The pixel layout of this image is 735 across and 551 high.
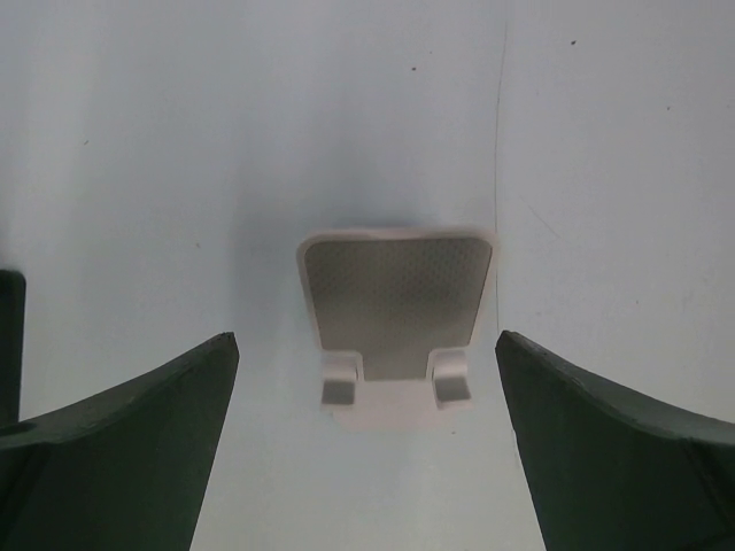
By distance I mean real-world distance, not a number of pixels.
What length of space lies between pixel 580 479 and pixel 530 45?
0.256 m

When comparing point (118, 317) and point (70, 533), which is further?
point (118, 317)

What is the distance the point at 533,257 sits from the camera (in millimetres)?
257

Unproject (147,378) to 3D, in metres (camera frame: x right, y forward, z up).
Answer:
(-0.051, 0.102, -0.023)

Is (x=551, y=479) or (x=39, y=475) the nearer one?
(x=39, y=475)

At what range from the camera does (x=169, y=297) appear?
0.852 feet

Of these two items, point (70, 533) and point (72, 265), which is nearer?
point (70, 533)

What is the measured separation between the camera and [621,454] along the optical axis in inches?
2.97

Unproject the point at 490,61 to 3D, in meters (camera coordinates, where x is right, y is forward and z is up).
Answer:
(0.071, 0.265, 0.129)

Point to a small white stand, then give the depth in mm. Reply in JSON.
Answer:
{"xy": [396, 305], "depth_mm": 161}

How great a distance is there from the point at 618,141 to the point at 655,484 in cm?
24.6

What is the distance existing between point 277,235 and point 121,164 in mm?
104

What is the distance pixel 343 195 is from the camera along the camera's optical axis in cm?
26.1

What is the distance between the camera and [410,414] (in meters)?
0.253

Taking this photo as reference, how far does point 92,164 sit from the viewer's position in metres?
0.266

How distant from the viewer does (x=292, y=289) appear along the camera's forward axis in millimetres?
259

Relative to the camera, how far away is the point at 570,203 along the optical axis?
25.9cm
